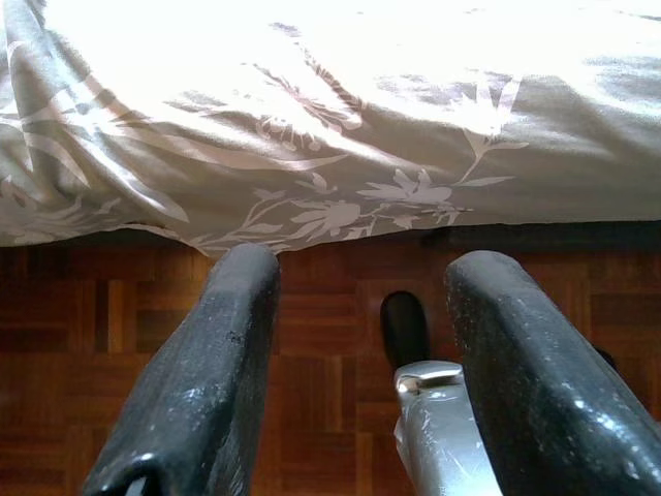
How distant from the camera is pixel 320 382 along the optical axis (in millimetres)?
723

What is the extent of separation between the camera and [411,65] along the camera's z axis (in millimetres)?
258

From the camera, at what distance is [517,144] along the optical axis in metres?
0.270

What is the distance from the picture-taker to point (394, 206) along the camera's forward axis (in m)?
0.344

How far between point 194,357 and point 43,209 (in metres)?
0.343

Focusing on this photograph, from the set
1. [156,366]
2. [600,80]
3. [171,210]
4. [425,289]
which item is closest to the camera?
[156,366]

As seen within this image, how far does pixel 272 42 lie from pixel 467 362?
0.798ft

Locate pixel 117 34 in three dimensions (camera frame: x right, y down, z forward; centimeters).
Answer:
(-13.9, -14.0, 27.6)

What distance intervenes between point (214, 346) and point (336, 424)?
2.363 ft

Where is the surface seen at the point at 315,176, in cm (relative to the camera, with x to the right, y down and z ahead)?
(-0.9, -5.0, 29.6)

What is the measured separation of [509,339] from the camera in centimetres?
6.9

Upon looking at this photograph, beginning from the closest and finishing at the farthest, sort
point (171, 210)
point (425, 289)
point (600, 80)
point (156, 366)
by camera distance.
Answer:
point (156, 366) < point (600, 80) < point (171, 210) < point (425, 289)

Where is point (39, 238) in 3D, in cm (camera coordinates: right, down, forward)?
(-27.8, -0.8, 40.5)

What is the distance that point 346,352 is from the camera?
71.9cm

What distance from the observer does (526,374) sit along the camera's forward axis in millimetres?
64

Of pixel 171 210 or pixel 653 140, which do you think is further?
pixel 171 210

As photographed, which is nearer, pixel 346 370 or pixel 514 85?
pixel 514 85

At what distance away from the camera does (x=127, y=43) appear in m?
0.275

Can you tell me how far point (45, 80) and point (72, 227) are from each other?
0.146m

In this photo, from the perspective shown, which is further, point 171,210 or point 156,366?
point 171,210

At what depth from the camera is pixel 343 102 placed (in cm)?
26.7

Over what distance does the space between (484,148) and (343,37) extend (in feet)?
0.377
